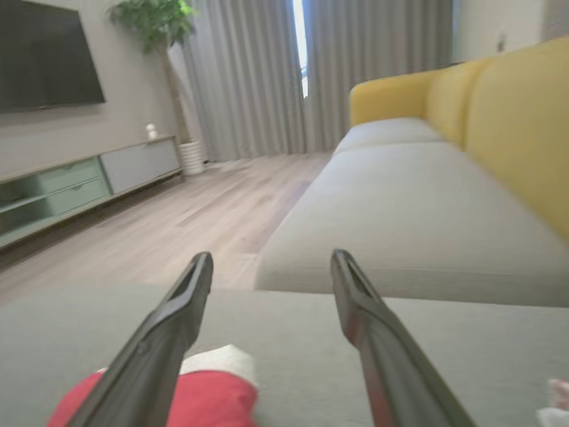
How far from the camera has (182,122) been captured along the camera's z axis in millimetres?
3262

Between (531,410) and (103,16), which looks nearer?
(531,410)

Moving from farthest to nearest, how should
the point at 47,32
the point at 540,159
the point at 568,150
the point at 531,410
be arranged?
the point at 47,32
the point at 540,159
the point at 568,150
the point at 531,410

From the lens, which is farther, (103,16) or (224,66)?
(224,66)

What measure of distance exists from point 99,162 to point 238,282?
169.8 cm

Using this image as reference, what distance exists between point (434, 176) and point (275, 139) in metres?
3.033

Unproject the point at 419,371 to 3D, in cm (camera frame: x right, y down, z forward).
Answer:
(2.9, 3.4, 6.1)

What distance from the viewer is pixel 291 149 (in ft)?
12.221

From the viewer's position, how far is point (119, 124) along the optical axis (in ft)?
8.943

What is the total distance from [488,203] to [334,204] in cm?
32.7

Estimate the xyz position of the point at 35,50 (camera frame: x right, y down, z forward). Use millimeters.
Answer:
(-1747, -1152, 1987)

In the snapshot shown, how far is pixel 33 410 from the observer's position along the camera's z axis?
10.07 inches

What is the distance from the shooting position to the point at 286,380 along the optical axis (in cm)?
26.0

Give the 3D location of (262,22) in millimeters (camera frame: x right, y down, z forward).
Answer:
(-241, -2077, 3325)

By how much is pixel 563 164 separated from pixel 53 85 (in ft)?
9.305

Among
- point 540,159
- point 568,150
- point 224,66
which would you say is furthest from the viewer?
point 224,66

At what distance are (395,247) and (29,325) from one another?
2.009 ft

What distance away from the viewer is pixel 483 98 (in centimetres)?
111.9

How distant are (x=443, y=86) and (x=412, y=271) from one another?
1642 millimetres

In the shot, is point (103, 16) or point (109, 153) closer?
point (109, 153)

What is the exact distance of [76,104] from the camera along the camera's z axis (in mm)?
2267

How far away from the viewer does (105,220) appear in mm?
2219

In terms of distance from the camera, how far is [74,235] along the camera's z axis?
6.530 ft
